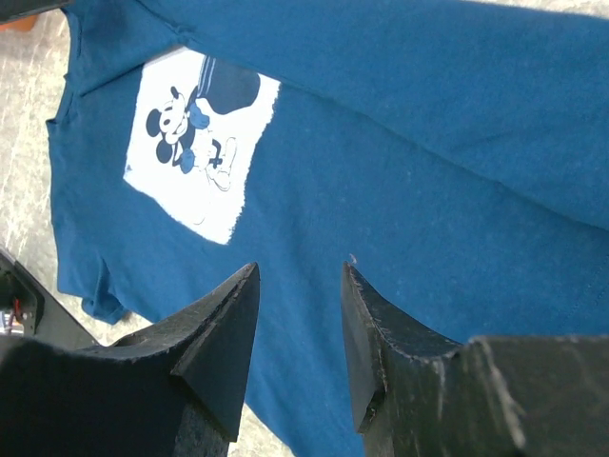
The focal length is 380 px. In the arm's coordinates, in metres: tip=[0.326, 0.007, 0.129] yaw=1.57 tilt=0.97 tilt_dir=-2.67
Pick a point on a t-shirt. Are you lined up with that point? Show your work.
T-shirt: pixel (420, 143)
Where the gripper would land if lowered vertically: (403, 246)
Gap right in the image: about 0.013 m
Gap up in the image: about 0.064 m
Image right, in the arm's axes = (cos(yaw), sin(yaw)) = (cos(1.57), sin(1.57)) = (0.001, 1.000)
Image up, in the arm's axes = (-sin(yaw), cos(yaw)) = (-1.000, 0.001)
Move = gap right * image right + gap up * image up = 0.013 * (0.001, 1.000) + 0.064 * (-1.000, 0.001) = (-0.064, 0.013) m
New position = tip + move = (0.326, 0.007) + (-0.064, 0.013) = (0.262, 0.020) m
Length of the move = sqrt((-0.064)^2 + 0.013^2) = 0.065 m
Lined up (within 0.02 m)? 0.065 >= 0.02, so no
